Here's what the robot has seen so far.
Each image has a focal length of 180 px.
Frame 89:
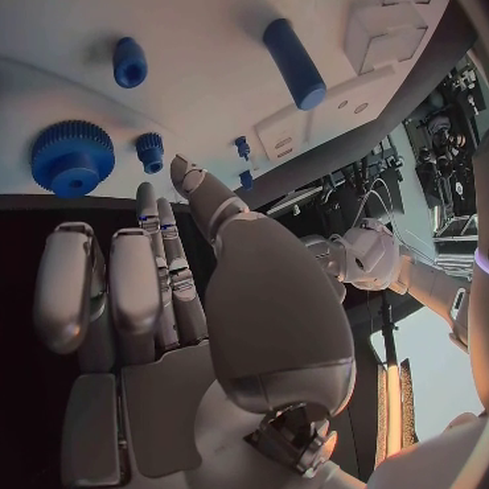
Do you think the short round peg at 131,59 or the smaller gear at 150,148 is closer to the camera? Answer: The short round peg sits closer.
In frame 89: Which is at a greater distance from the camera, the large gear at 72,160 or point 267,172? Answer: It's point 267,172.
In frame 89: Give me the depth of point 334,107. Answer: Its depth is about 17.3 cm.
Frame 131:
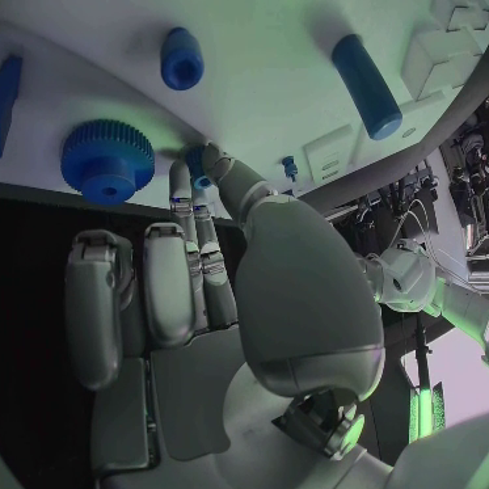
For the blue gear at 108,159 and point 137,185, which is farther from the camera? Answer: I'd go with point 137,185.
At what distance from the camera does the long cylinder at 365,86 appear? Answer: Maybe 5.0 cm.
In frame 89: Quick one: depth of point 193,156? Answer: Depth: 17.6 cm.
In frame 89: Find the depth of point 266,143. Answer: Close to 20.1 cm.
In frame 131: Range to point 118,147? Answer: It's about 7.5 cm away.
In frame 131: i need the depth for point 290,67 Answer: Point 290,67 sits about 7.0 cm away.
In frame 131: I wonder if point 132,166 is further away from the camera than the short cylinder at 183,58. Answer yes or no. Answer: Yes.
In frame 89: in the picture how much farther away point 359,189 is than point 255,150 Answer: Roughly 54.1 cm farther from the camera.
